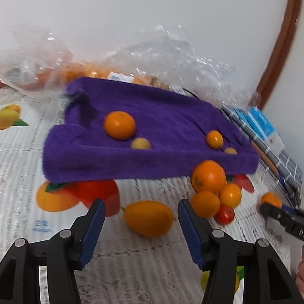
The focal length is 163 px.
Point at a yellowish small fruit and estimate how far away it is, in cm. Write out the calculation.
Pixel: (141, 144)
Edge pixels: (130, 144), (150, 144)
Size in pixels = 150 - 130 = 20 px
True size ≈ 2.3 cm
Distance = focal length · true size / size in pixels = 163 · 2.3 / 20 = 18.7 cm
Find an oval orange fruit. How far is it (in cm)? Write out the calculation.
Pixel: (148, 218)
Edge pixels: (122, 214), (173, 223)
Size in pixels = √((173 - 122)² + (223 - 214)²) = 52 px
True size ≈ 4.3 cm
Distance = focal length · true size / size in pixels = 163 · 4.3 / 52 = 13.5 cm
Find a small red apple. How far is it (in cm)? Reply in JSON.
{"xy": [225, 214], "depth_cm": 15.9}
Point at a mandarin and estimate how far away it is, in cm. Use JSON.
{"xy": [120, 125], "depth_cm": 19.7}
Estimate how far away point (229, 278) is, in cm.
4.5
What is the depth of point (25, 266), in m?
0.05
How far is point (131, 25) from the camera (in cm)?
32.9
